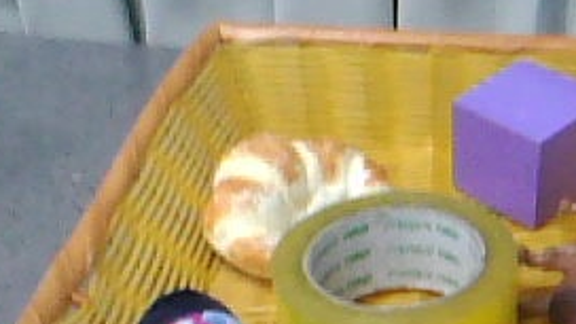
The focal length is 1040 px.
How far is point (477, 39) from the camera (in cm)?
60.6
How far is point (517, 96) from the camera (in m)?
0.551
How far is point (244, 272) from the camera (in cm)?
53.1
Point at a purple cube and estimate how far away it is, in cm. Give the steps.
Pixel: (530, 123)
Endpoints: (519, 220), (534, 64)
Span in pixels = sqrt((534 - 519)^2 + (220 - 64)^2) = 157 px
Real span ≈ 8.6 cm
Distance from the camera = focal length * real span / span in pixels = 1040 * 8.6 / 157 = 57.0 cm
